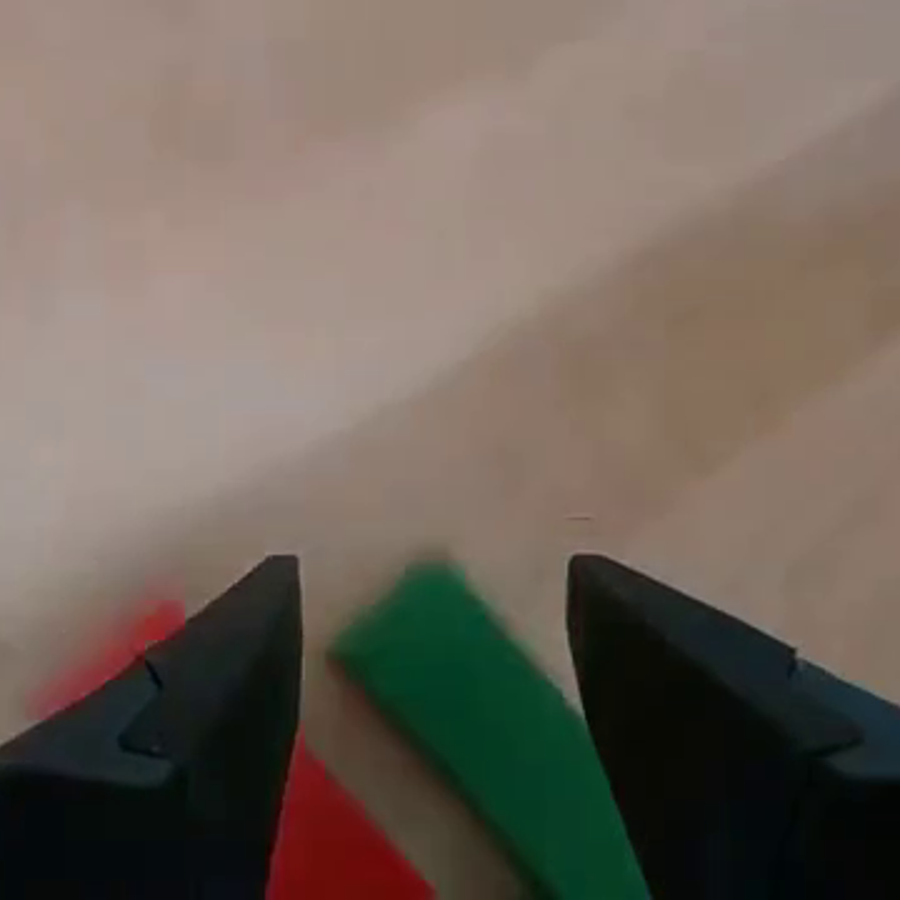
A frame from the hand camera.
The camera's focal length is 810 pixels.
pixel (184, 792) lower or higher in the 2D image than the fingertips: Lower
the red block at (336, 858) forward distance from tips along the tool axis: 1.1 cm
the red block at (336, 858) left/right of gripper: Left
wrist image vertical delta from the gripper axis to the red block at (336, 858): 5.8 cm down
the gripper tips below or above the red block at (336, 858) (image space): Above
